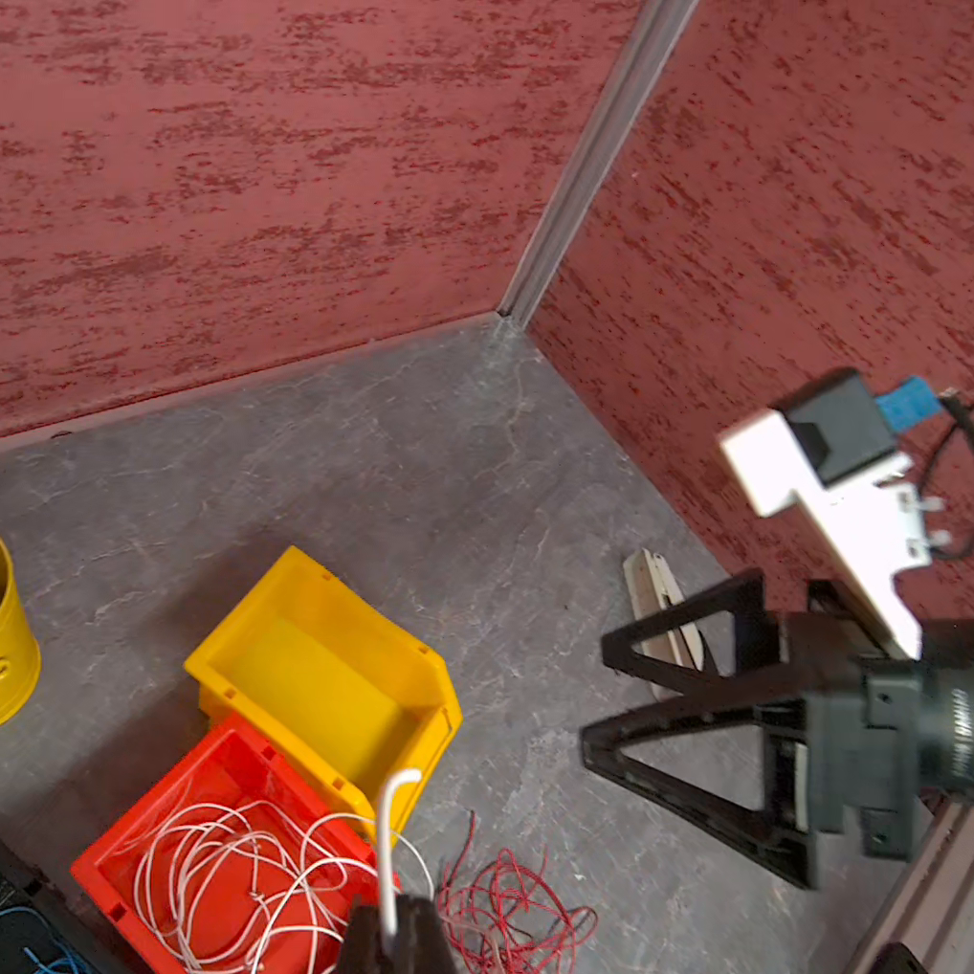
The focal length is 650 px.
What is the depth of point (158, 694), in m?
0.478
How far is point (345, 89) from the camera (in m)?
0.506
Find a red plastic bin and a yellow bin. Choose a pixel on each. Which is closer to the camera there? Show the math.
Red plastic bin: pixel (237, 773), depth ≈ 44.6 cm
Yellow bin: pixel (307, 661), depth ≈ 52.4 cm
Comparison: 44.6 < 52.4
Answer: red plastic bin
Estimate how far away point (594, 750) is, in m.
0.237
